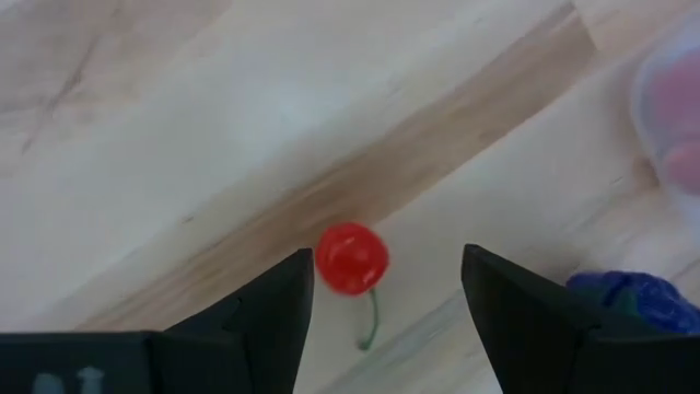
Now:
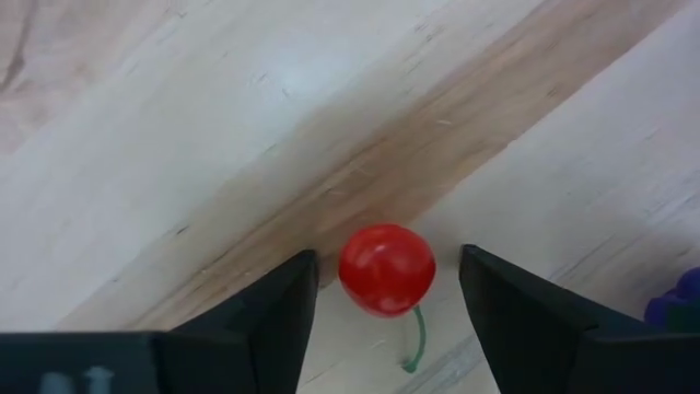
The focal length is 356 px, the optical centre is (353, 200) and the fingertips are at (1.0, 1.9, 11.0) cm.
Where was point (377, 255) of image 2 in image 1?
[345, 247]
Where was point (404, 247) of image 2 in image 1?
[365, 242]
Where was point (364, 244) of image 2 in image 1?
[335, 238]
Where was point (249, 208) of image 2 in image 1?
[247, 205]
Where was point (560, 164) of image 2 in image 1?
[490, 189]
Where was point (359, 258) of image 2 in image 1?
[330, 250]
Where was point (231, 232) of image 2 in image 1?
[230, 223]
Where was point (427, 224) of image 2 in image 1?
[387, 227]
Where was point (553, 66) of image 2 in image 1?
[485, 117]
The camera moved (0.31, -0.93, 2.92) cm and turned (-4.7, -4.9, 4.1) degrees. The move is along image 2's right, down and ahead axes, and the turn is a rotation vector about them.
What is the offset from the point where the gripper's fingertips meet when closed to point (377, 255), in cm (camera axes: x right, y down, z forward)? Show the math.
Same point in image 1: (345, 247)
Lens distortion: small
Corrected for the turn = (345, 247) rotated by (4.7, 4.9, -4.1) degrees = (378, 217)
Shift in y = 217 − 255 = -38 px
Pixels from centre = 217 − 200 = 17 px
Depth = (focal length × move down − pixels from centre × move ahead) / shift = (356 × (-0.93) − 17 × 2.92) / (-38) = (-331.08 − 49.64) / (-38) = -380.72 / (-38) = 10.0 cm
Right of the camera = (x − centre x) × depth / focal length = (377 − 353) × 10.0 / 356 = 0.7 cm
Down from the camera = (y − centre y) × depth / focal length = (255 − 200) × 10.0 / 356 = 1.5 cm
From the fingertips = (right, down, depth) − fingertips = (0.7, 1.5, 10.0) − (1.0, 1.9, 11.0) = (-0.3, -0.4, -1.0) cm
Between the fingers? yes
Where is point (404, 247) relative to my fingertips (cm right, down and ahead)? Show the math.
Same point in image 1: (365, 242)
Lens distortion: small
Corrected for the turn = (365, 242) rotated by (4.7, 4.9, -4.1) degrees = (397, 211)
Shift in y = 211 − 247 = -36 px
Pixels from centre = 211 − 200 = 11 px
Depth = (focal length × move down − pixels from centre × move ahead) / shift = (356 × (-0.93) − 11 × 2.92) / (-36) = (-331.08 − 32.12) / (-36) = -363.2 / (-36) = 10.1 cm
Right of the camera = (x − centre x) × depth / focal length = (404 − 353) × 10.1 / 356 = 1.4 cm
Down from the camera = (y − centre y) × depth / focal length = (247 − 200) × 10.1 / 356 = 1.3 cm
From the fingertips = (right, down, depth) − fingertips = (1.4, 1.3, 10.1) − (1.0, 1.9, 11.0) = (0.4, -0.6, -0.9) cm
Between the fingers? yes
